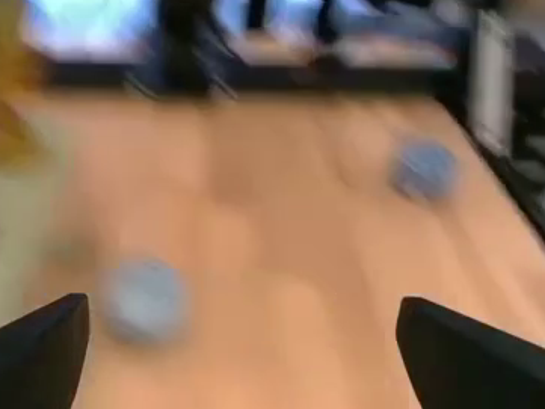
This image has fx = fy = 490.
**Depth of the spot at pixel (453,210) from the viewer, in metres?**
0.543 metres

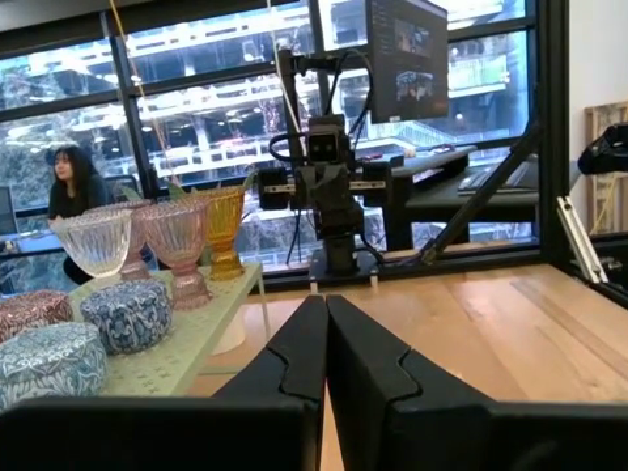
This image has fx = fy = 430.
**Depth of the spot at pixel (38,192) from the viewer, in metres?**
3.349 metres

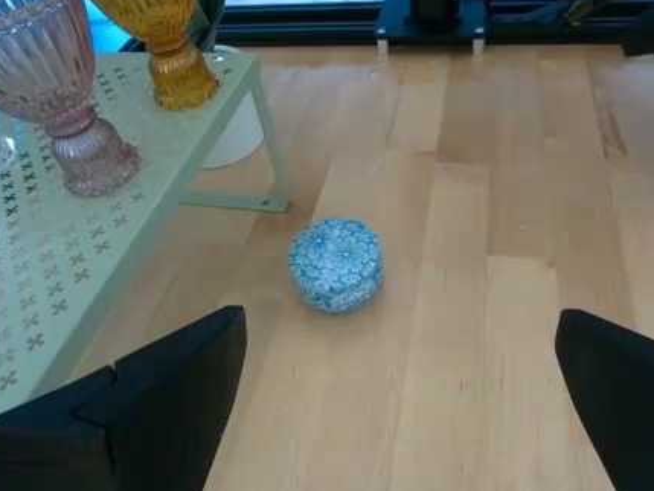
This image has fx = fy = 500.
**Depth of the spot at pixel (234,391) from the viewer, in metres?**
0.101 metres

